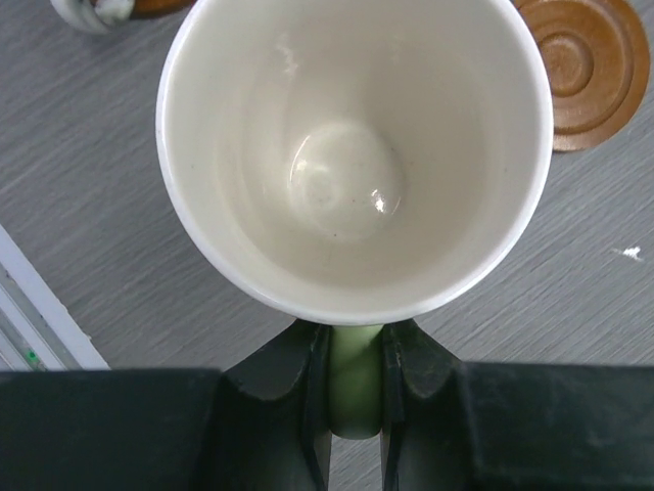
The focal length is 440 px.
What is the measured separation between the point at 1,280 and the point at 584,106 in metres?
0.385

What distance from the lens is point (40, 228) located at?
11.29 inches

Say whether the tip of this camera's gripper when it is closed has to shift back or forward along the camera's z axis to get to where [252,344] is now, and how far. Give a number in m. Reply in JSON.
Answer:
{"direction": "forward", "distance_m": 0.138}

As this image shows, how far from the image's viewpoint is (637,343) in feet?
0.917

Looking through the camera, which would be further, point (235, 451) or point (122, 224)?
point (122, 224)

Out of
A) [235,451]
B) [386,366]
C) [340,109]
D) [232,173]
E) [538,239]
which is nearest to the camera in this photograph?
[235,451]

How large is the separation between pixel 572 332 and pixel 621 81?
0.165m

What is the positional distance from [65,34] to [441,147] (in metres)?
0.267

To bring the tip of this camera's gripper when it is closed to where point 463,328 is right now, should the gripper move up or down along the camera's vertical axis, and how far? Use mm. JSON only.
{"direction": "down", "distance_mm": 36}

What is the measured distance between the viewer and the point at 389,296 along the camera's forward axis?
97 millimetres

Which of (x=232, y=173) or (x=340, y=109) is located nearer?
(x=232, y=173)

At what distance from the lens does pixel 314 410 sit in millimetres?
78

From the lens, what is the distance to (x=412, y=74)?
0.118 metres

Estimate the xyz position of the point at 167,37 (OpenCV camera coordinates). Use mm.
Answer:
(-97, -128, 279)

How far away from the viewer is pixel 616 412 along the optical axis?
3.0 centimetres

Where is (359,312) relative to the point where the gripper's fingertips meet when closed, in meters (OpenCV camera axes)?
(-0.003, -0.005, -0.055)

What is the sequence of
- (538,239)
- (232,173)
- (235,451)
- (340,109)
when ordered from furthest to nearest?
(538,239) → (340,109) → (232,173) → (235,451)

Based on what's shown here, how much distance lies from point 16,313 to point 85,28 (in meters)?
0.184

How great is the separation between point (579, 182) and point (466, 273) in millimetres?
234

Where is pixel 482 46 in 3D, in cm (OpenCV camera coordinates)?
(3.5, -4.4, 9.5)

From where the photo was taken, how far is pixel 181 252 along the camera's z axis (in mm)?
285

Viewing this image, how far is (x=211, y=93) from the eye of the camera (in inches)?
3.94

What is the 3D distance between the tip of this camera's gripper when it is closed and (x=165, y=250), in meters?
0.176

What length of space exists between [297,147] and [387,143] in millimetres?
29

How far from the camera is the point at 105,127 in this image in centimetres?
28.3

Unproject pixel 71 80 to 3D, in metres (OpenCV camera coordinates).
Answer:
(-0.156, -0.101, 0.282)
